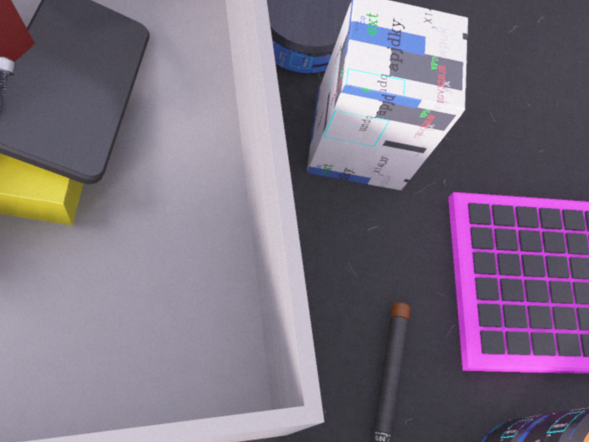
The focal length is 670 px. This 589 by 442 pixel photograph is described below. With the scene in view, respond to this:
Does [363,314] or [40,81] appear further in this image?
[363,314]

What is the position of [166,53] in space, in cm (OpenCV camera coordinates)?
(-9.7, -12.7, 51.3)

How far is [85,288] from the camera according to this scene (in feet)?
1.45

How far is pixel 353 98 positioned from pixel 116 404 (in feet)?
0.78

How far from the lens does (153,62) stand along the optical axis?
1.668ft

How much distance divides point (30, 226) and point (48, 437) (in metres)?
0.14

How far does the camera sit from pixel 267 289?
417 mm

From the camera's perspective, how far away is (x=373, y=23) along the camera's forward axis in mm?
404

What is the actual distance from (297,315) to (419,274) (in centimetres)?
17.4

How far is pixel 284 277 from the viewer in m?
0.35

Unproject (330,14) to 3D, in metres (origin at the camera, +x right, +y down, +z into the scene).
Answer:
(0.028, -0.157, 0.511)

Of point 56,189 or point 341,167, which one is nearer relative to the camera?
point 56,189

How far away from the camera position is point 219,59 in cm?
51.8

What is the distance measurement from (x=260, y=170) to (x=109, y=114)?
114 mm

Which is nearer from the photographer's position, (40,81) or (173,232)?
(40,81)

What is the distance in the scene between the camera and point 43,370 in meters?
0.42

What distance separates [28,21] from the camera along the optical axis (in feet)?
1.65
